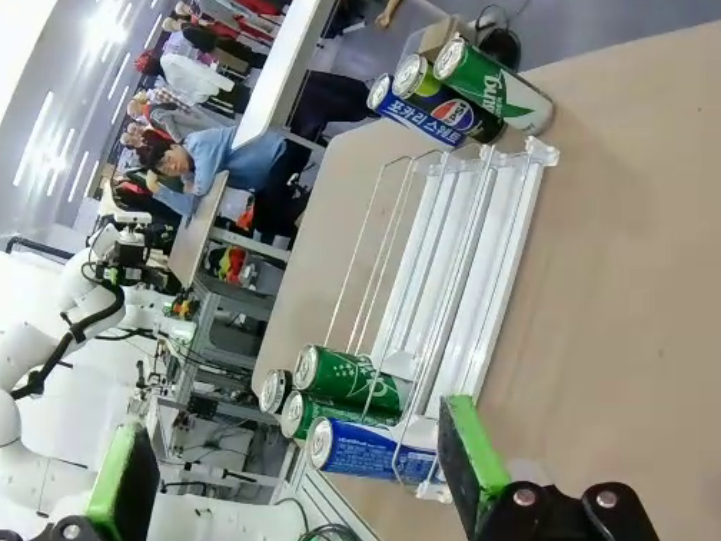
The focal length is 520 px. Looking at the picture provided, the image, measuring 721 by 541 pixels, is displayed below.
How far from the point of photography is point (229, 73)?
4.684 metres

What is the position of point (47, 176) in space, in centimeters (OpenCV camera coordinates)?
(-312.6, -95.8, 450.3)

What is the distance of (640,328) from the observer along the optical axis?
37.1 cm

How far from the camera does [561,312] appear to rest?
44.9 cm

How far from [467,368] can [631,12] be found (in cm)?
176.8

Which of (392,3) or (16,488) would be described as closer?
(16,488)

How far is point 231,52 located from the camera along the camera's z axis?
4598 millimetres

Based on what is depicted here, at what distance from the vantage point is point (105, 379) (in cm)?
254.0

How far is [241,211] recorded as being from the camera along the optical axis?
3.347 m

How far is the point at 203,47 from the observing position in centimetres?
452.4

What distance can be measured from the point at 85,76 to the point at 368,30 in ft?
9.705

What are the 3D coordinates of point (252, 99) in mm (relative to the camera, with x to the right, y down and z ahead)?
(-526, -846, 2431)

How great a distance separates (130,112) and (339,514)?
5059 millimetres

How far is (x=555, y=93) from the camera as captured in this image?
0.540m

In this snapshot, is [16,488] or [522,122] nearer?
[522,122]

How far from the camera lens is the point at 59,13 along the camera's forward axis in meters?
3.692

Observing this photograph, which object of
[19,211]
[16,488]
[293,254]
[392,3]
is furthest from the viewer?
[19,211]

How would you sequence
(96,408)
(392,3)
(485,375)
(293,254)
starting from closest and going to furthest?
(485,375)
(293,254)
(96,408)
(392,3)

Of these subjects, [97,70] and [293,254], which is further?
[97,70]

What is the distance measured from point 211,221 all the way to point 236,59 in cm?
285.7

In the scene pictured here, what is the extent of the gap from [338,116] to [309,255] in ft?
6.187

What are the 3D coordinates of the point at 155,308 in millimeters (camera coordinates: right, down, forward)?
(-1204, 222, 2885)

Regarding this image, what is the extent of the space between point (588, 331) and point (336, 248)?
22.55 inches
